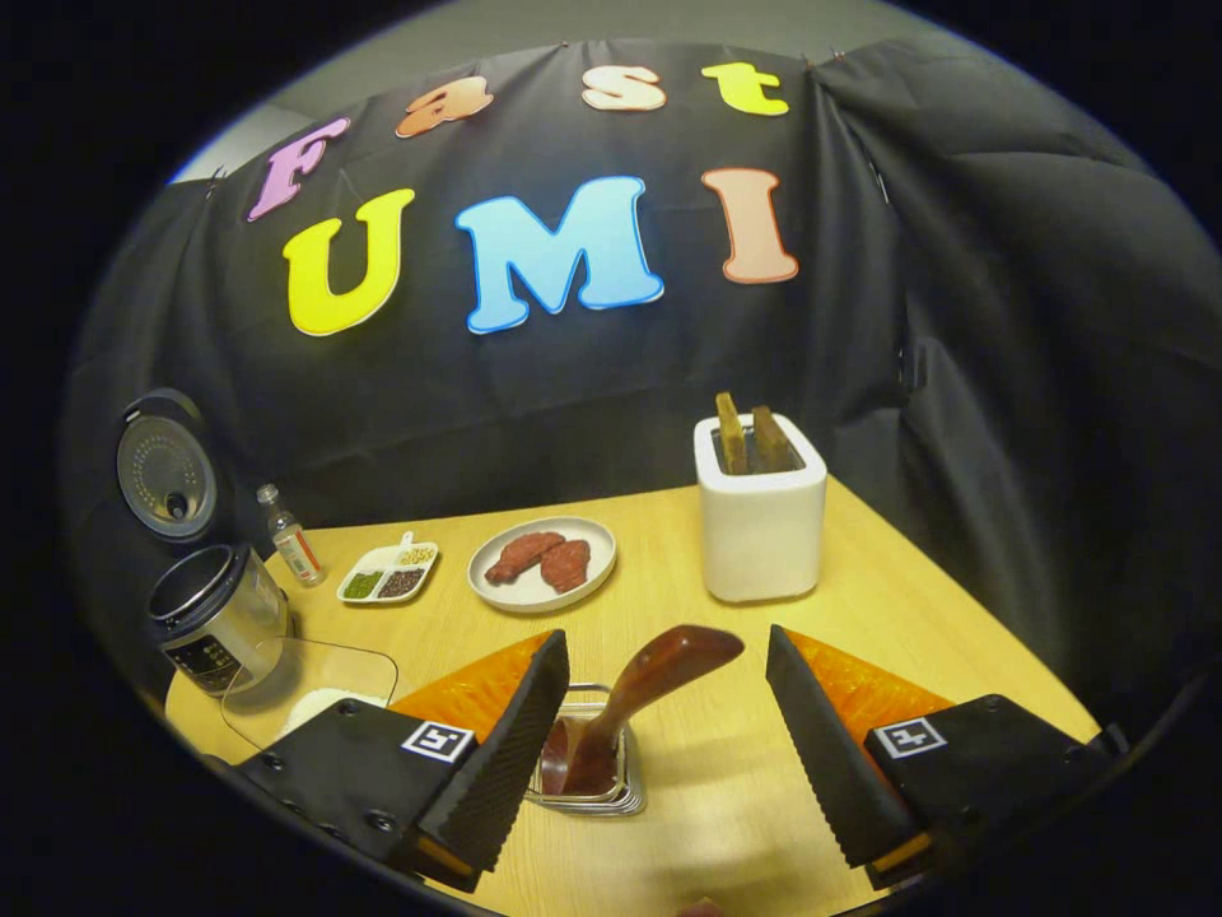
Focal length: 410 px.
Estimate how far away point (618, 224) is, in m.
0.60
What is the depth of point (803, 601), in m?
0.37
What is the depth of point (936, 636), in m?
0.28
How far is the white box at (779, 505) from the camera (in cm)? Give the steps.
Physical size: about 11.0 cm
Opposite edges: (701, 511), (824, 502)
Size in the image = sqrt((824 - 701)^2 + (511 - 502)^2) = 123 px
Distance from the camera = focal length * physical size / size in the image = 410 * 11.0 / 123 = 36.7 cm
